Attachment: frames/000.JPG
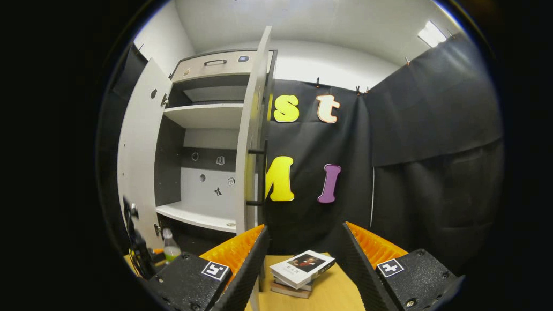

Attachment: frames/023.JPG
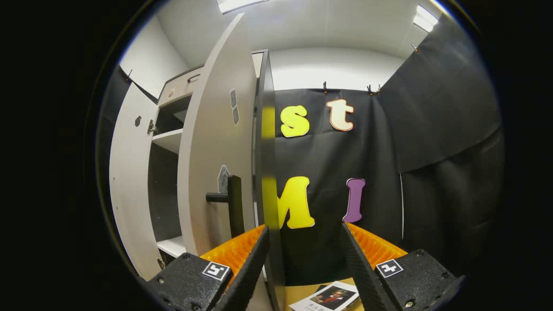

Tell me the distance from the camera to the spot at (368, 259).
about 7.0 cm
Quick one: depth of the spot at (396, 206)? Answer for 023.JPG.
about 73.3 cm
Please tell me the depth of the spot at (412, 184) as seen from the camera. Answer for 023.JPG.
about 66.1 cm
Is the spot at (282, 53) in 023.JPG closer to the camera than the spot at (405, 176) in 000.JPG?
no
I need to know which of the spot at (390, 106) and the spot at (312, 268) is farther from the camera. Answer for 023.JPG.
the spot at (390, 106)
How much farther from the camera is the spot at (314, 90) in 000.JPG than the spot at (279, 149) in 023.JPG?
21.1 cm
